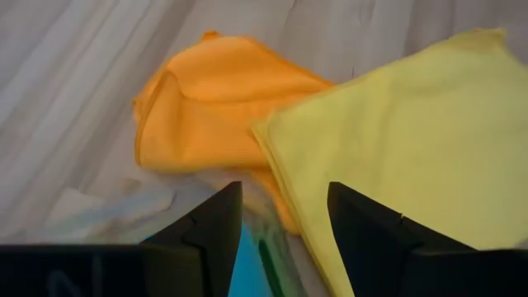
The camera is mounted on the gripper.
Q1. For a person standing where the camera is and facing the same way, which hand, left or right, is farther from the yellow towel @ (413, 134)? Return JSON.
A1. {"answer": "left"}

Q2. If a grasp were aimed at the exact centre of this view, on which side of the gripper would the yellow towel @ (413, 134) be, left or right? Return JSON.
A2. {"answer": "right"}

